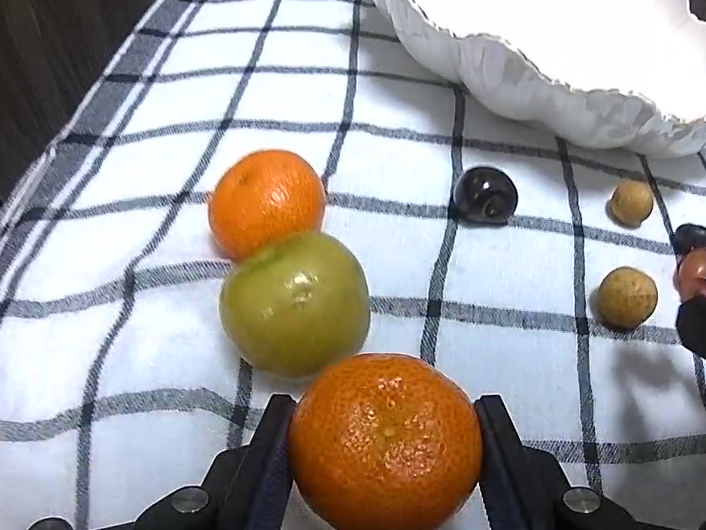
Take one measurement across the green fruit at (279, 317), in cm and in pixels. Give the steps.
Actual span ≈ 4.5 cm
Opposite edges: (234, 343), (362, 270)
Span in the image = √((362 - 234)² + (343 - 270)²) = 147 px
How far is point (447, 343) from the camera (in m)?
0.182
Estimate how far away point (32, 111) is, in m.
0.457
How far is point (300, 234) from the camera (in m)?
0.155
